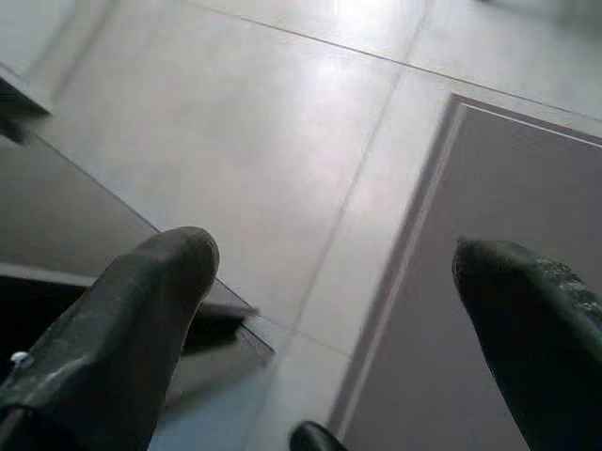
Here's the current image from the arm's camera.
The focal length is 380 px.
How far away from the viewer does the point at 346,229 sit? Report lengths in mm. 718 millimeters
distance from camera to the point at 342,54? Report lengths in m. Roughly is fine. 0.82 meters
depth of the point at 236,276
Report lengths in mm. 714 millimeters
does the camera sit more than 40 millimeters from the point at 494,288 yes
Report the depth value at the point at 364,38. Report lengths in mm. 827 millimeters
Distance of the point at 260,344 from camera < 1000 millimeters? yes
